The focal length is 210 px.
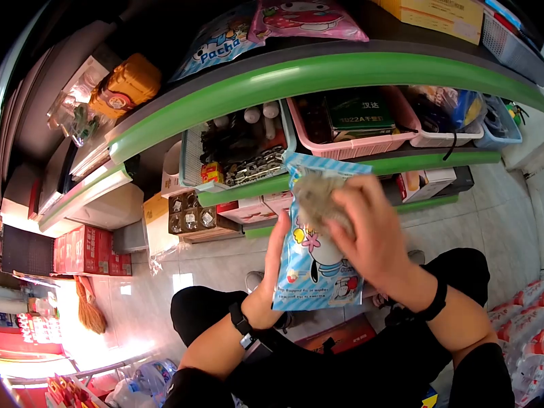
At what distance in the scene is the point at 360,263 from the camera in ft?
0.753

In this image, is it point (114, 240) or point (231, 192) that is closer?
point (231, 192)

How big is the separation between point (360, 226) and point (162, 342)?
1.605 metres

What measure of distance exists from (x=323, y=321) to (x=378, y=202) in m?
0.792

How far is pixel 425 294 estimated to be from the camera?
0.678ft

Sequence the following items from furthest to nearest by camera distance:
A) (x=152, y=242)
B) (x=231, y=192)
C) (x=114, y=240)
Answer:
(x=114, y=240)
(x=152, y=242)
(x=231, y=192)

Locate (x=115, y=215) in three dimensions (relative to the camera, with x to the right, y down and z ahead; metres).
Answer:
(-0.819, 0.045, 0.868)

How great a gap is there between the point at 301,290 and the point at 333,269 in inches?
2.01

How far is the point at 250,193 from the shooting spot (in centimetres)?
48.2

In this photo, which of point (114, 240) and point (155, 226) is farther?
point (114, 240)

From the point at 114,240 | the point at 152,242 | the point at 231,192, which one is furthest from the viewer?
the point at 114,240

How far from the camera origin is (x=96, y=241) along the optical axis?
980 mm

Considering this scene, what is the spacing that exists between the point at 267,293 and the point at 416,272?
0.207m

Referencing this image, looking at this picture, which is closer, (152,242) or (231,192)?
(231,192)

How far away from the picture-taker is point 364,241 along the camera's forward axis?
216 mm

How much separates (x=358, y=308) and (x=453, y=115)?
2.596 ft

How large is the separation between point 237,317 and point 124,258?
1376 mm

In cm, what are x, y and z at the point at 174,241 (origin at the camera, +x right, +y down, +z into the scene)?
(-41.1, 15.2, 80.3)

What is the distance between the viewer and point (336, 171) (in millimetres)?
297

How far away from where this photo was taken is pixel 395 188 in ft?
2.334

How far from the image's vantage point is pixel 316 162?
0.290 metres

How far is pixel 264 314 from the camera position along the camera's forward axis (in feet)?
0.927

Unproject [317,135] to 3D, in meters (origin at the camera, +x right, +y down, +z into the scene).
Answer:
(0.102, -0.155, 0.447)
